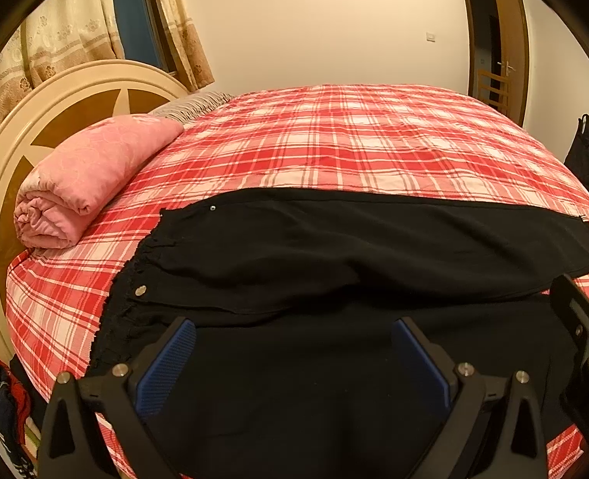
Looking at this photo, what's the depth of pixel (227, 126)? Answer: Approx. 0.693 meters.
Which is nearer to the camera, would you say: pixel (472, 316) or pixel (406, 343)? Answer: Pixel (406, 343).
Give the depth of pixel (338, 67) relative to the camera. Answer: Approx. 1.550 meters.
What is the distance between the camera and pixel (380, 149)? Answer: Approx. 0.442 meters.
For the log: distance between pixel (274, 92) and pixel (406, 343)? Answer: Approx. 1.318 meters.
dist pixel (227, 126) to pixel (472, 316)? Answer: Approx. 0.786 meters.
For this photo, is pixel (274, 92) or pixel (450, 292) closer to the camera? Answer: Pixel (450, 292).
